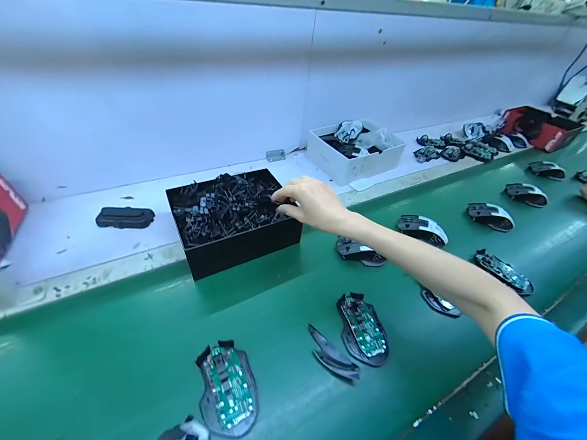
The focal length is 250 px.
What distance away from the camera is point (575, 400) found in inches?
7.85

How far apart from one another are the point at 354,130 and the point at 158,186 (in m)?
0.609

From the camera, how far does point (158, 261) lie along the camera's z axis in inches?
19.18

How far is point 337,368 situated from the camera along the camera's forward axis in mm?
374

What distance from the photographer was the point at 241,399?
33.8 centimetres

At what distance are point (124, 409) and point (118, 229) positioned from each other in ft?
1.467

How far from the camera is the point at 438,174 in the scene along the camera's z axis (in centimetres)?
80.6

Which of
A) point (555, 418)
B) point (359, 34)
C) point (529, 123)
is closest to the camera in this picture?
point (555, 418)

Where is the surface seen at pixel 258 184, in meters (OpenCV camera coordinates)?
(-0.077, -0.079, 0.560)

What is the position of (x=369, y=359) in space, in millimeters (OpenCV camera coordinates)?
(118, 218, 394)

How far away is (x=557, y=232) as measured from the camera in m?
0.652

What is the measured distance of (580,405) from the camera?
0.644 ft

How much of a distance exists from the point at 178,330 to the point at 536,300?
892mm

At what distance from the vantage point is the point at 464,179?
0.891 meters

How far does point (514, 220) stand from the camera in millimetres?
645

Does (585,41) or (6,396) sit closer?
(6,396)

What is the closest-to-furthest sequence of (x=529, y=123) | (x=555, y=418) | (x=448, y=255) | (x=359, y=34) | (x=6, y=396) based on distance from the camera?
(x=555, y=418) → (x=448, y=255) → (x=6, y=396) → (x=529, y=123) → (x=359, y=34)

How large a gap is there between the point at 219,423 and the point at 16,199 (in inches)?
23.48

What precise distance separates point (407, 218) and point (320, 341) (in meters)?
0.373

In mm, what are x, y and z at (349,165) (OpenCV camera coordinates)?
(150, -146, 671)

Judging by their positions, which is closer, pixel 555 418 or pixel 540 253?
pixel 555 418

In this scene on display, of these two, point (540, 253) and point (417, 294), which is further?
point (540, 253)

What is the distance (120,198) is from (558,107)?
206.0 centimetres
